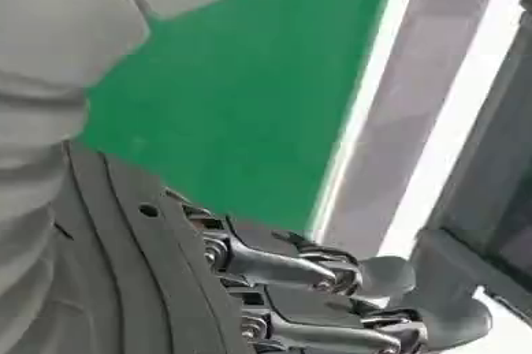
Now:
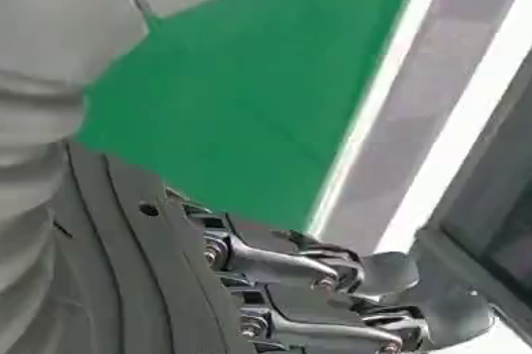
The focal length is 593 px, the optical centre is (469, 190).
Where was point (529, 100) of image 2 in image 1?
[517, 92]
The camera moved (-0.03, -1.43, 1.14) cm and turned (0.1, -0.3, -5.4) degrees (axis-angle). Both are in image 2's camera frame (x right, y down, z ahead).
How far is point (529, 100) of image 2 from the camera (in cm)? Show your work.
Match in image 1: (517, 92)
Lens distortion: small
With the camera's turn undone = (517, 92) rotated by (-0.1, 0.3, 5.4) degrees = (529, 98)
Parallax in y = 98 − 100 = -2 px, too small to triangulate
Depth ≈ 331.6 cm
